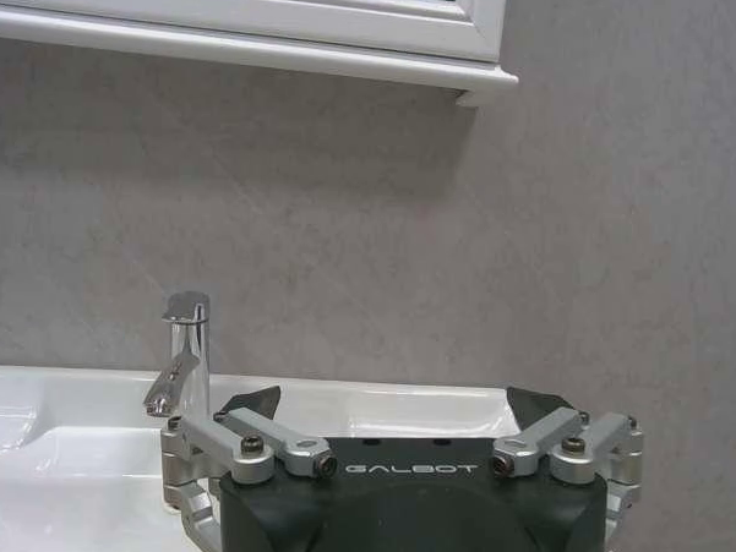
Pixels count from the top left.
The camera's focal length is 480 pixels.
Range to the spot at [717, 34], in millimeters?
602 mm
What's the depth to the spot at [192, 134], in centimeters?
56.1 cm
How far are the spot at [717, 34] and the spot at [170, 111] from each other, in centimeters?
68.3 cm
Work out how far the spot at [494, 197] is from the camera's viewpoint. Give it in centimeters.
61.0 cm
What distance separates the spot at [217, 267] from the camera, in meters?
0.593 m
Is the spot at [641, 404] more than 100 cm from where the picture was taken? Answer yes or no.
no
